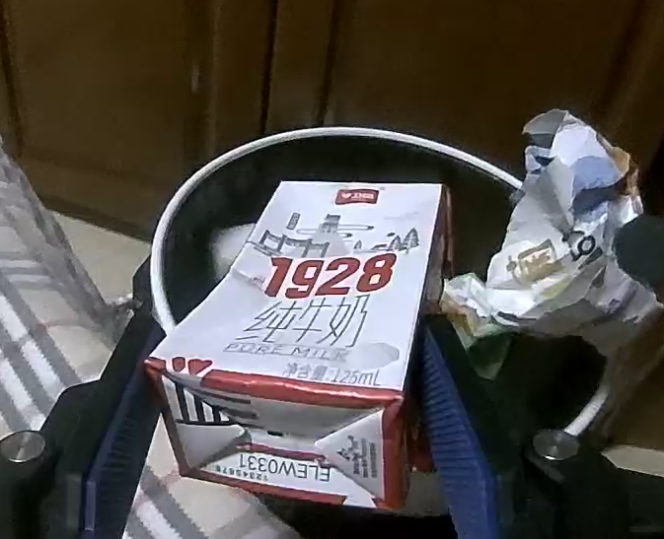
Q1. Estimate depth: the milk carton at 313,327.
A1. 11.3 cm

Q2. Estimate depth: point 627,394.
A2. 68.4 cm

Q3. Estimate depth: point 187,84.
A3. 62.1 cm

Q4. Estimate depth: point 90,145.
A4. 72.6 cm

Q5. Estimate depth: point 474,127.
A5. 53.9 cm

